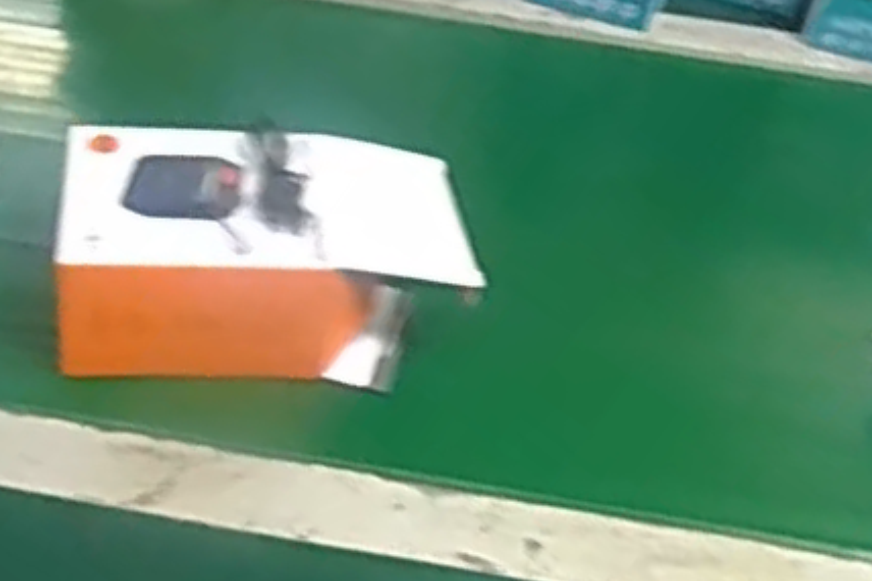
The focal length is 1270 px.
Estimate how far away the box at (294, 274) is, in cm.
55.6
